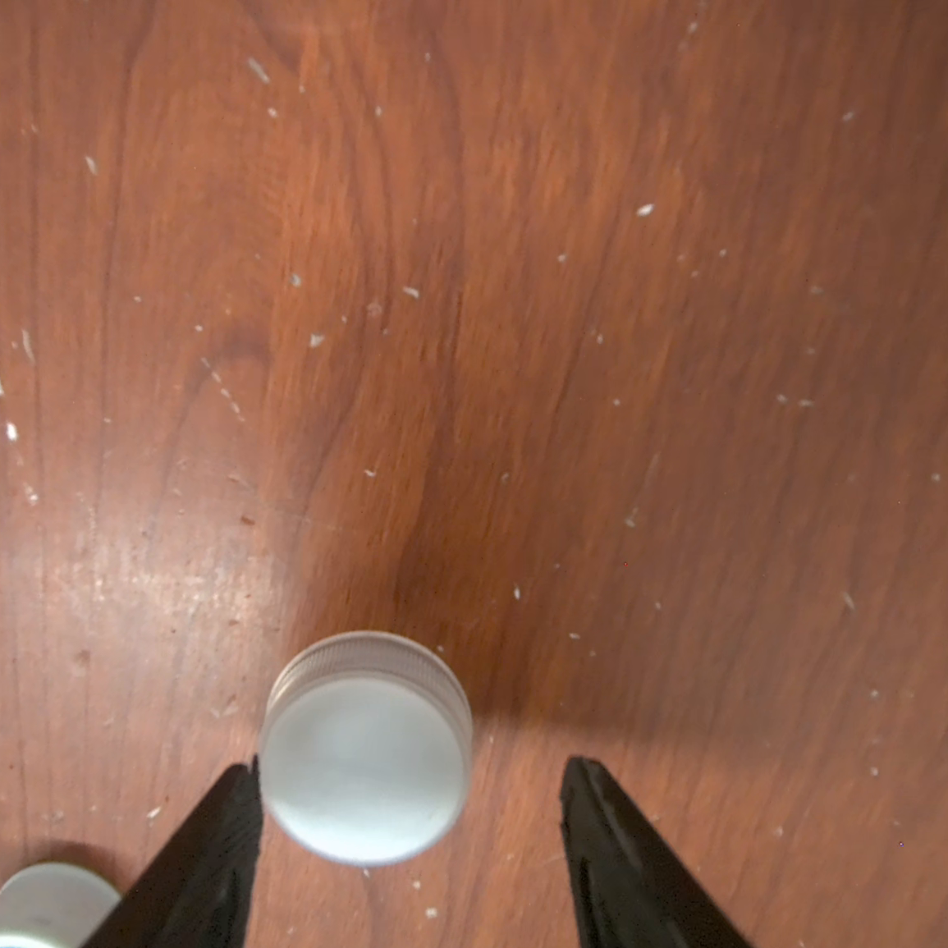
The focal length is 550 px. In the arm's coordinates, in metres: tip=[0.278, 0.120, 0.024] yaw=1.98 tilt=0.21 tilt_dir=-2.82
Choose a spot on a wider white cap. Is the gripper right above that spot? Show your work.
Wider white cap: at (366, 749)
Going straight down, the gripper lands at: (419, 798)
Gap right in the image ≈ -0.009 m
Gap up in the image ≈ 0.010 m
Image right, in the arm's axes = (cos(yaw), sin(yaw)) = (cos(1.98), sin(1.98)) = (-0.398, 0.917)
Image up, in the arm's axes = (-sin(yaw), cos(yaw)) = (-0.917, -0.398)
Move = gap right × image right + gap up × image up = -0.009 × (-0.398, 0.917) + 0.010 × (-0.917, -0.398) = (-0.006, -0.012) m
Goal = tip + move = (0.278, 0.120) + (-0.006, -0.012) = (0.272, 0.108) m
Length of the move = √((-0.006)² + (-0.012)²) = 0.013 m
Lined up (within 0.02 m)? 0.013 < 0.02, so yes
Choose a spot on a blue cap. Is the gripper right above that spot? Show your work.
Blue cap: at (34, 922)
Going straight down, the gripper lands at: (419, 798)
Gap right in the image ≈ -0.077 m
Gap up in the image ≈ -0.037 m
Image right, in the arm's axes = (cos(yaw), sin(yaw)) = (cos(1.98), sin(1.98)) = (-0.398, 0.917)
Image up, in the arm's axes = (-sin(yaw), cos(yaw)) = (-0.917, -0.398)
Move = gap right × image right + gap up × image up = -0.077 × (-0.398, 0.917) + (-0.037) × (-0.917, -0.398) = (0.065, -0.056) m
Goal = tip + move = (0.278, 0.120) + (0.065, -0.056) = (0.343, 0.064) m
Length of the move = √(0.065² + (-0.056)²) = 0.086 m
Lined up (within 0.02 m)? 0.086 ≥ 0.02, so no
